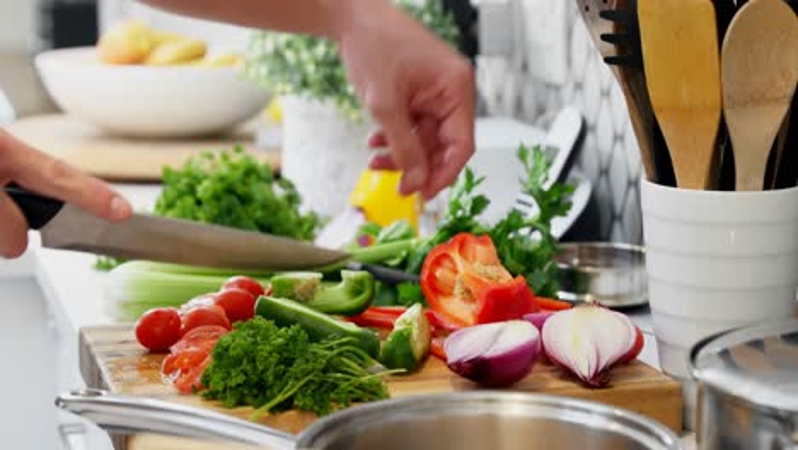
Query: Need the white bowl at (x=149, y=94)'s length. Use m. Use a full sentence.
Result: Measured end to end, the white bowl at (x=149, y=94) is approximately 0.24 m.
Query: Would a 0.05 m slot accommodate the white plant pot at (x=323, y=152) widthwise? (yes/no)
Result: no
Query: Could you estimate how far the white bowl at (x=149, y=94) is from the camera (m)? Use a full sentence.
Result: From the look of it, the white bowl at (x=149, y=94) is 2.55 m from the camera.
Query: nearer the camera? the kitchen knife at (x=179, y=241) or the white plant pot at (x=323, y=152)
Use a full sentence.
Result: Of the kitchen knife at (x=179, y=241) and the white plant pot at (x=323, y=152), the lower depth value goes to the kitchen knife.
